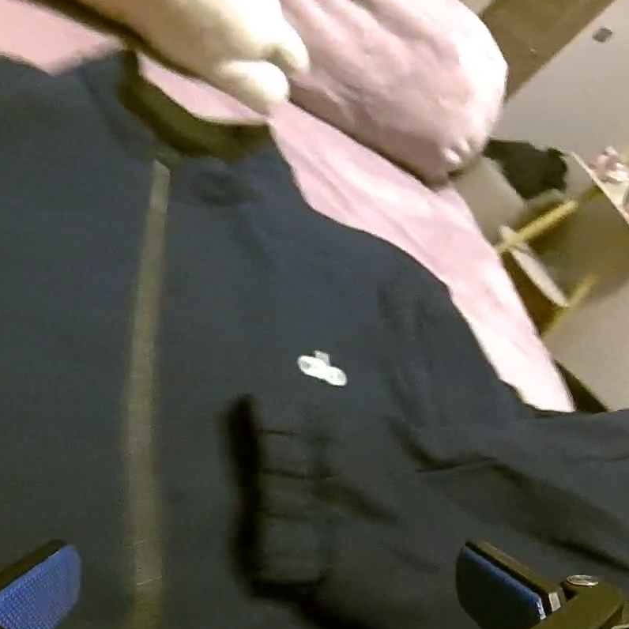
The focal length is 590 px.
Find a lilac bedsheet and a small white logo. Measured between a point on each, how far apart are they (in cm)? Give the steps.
Lilac bedsheet: at (422, 220), depth: about 65.8 cm
Small white logo: at (321, 367), depth: about 32.5 cm
Gap across the image: about 24.8 cm
Depth gap = 65.8 - 32.5 = 33.3 cm
Distance = sqrt(gap across the image^2 + depth gap^2) = sqrt(24.8^2 + 33.3^2) = 41.5 cm
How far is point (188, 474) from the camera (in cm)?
23.8
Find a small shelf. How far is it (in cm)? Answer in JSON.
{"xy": [580, 236], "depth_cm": 205.5}
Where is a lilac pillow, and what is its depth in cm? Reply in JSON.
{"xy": [382, 62], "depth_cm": 64.2}
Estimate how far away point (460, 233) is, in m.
0.729
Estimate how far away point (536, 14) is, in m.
2.625
